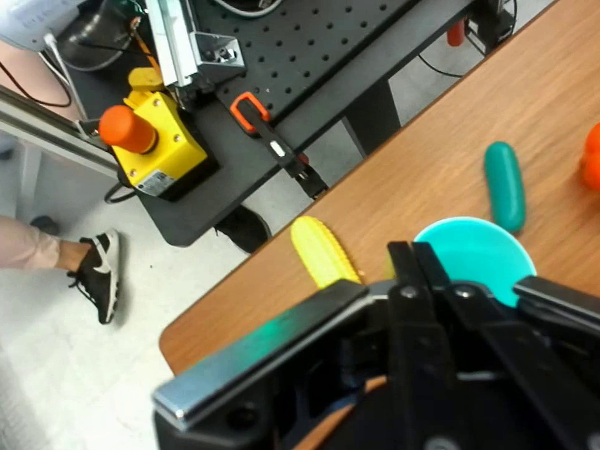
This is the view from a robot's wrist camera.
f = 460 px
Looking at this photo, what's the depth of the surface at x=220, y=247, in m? 1.261 metres.
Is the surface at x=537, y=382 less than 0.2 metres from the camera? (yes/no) Yes.
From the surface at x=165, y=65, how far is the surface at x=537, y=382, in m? 0.481 metres.
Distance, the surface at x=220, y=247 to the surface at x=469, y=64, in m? 0.787 metres.
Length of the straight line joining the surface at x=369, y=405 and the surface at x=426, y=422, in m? 0.018 metres.
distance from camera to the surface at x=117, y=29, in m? 0.545 metres.
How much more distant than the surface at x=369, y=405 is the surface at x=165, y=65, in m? 0.396 metres.
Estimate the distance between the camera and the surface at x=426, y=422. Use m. 0.069 metres.
